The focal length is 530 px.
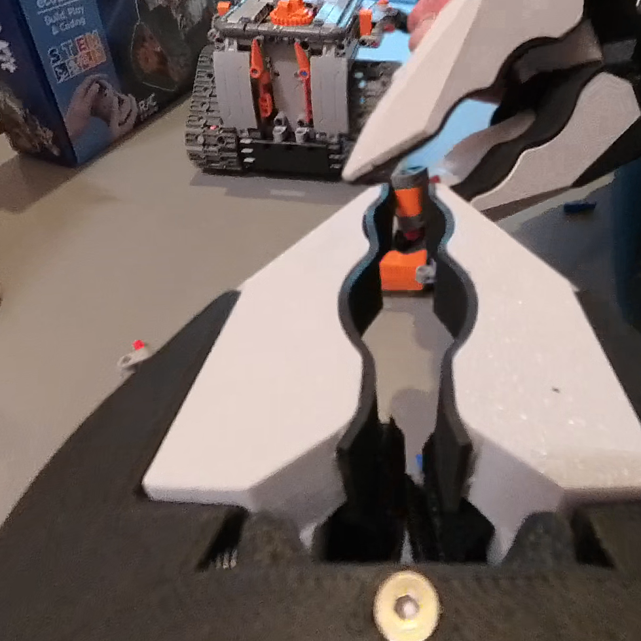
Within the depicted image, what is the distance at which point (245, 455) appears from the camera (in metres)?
0.073

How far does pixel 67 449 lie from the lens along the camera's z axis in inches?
3.05

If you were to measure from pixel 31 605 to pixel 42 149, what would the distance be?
0.440m

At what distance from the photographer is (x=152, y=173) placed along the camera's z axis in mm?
426

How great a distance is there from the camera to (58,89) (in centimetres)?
39.2

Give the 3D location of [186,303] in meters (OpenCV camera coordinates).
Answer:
(-0.074, -0.014, 0.327)

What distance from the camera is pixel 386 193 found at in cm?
12.1

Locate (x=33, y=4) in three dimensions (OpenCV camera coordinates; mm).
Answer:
(-182, -208, 352)

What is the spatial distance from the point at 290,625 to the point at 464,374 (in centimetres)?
3.9

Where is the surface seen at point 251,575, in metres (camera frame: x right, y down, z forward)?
(-0.006, 0.024, 0.058)

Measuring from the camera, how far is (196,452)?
0.074 metres

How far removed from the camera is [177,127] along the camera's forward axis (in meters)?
0.474

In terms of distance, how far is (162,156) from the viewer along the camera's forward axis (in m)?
0.441

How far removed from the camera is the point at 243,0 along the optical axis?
0.372m
